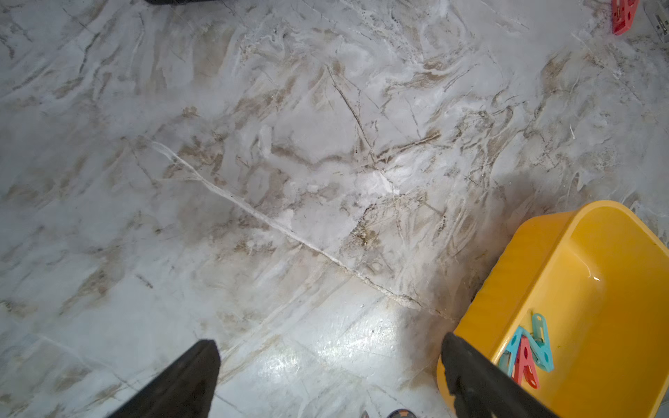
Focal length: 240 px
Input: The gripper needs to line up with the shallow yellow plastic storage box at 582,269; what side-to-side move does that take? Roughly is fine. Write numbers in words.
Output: Thirty centimetres to the right.
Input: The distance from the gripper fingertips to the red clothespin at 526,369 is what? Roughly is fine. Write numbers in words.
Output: Twenty-eight centimetres.
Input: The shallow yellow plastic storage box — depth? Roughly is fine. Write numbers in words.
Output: Twenty-eight centimetres.
